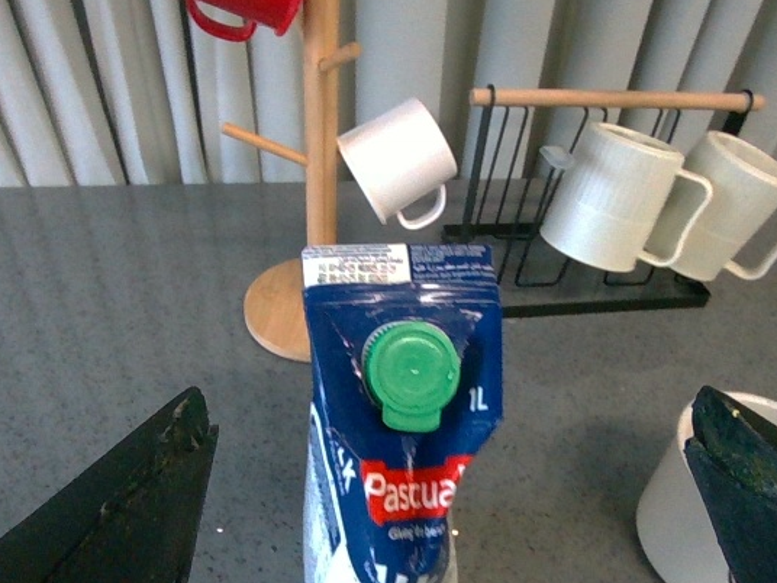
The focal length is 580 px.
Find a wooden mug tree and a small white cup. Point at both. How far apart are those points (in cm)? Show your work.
Wooden mug tree: pixel (276, 322), depth ~ 45.8 cm
Small white cup: pixel (397, 155), depth ~ 39.9 cm
Difference in the image plane ~ 15.3 cm
Depth difference = 45.8 - 39.9 = 5.9 cm
Straight-line distance = sqrt(difference in the image plane**2 + depth difference**2) = sqrt(15.3**2 + 5.9**2) = 16.4 cm
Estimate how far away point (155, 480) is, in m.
0.079
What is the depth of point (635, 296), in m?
0.532
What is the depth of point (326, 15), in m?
0.338
